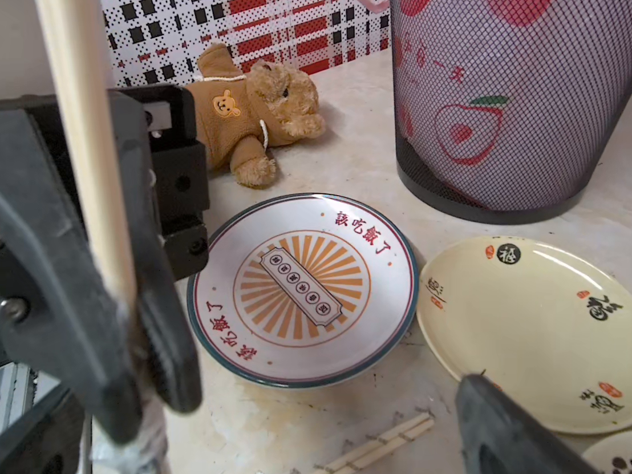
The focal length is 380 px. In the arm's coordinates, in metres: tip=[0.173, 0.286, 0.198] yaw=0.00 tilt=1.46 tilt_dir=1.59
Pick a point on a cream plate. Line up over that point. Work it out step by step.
Cream plate: pixel (525, 317)
Going straight down, the gripper lands: below the picture
Offset right in the picture ≈ 0.175 m
Offset up in the picture ≈ 0.148 m
Picture right, in the arm's axes = (cos(yaw), sin(yaw)) = (cos(0.00), sin(0.00)) = (1.000, 0.000)
Picture up, in the arm's axes = (-sin(yaw), cos(yaw)) = (0.000, 1.000)
Move = offset right × picture right + offset up × picture up = 0.175 × (1.000, 0.000) + 0.148 × (0.000, 1.000) = (0.175, 0.148) m
Goal = tip + move = (0.173, 0.286) + (0.175, 0.148) = (0.348, 0.434) m
Length of the move = √(0.175² + 0.148²) = 0.229 m
Lined up before the move (within 0.02 m)? 0.229 ≥ 0.02, so no
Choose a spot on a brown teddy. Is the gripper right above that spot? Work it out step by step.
Brown teddy: pixel (259, 108)
Going straight down, the gripper lands: below the picture
Offset right in the picture ≈ -0.024 m
Offset up in the picture ≈ 0.421 m
Picture right, in the arm's axes = (cos(yaw), sin(yaw)) = (cos(0.00), sin(0.00)) = (1.000, 0.000)
Picture up, in the arm's axes = (-sin(yaw), cos(yaw)) = (0.000, 1.000)
Move = offset right × picture right + offset up × picture up = -0.024 × (1.000, 0.000) + 0.421 × (0.000, 1.000) = (-0.024, 0.421) m
Goal = tip + move = (0.173, 0.286) + (-0.024, 0.421) = (0.149, 0.707) m
Length of the move = √((-0.024)² + 0.421²) = 0.422 m
Lined up (within 0.02 m)? 0.422 ≥ 0.02, so no
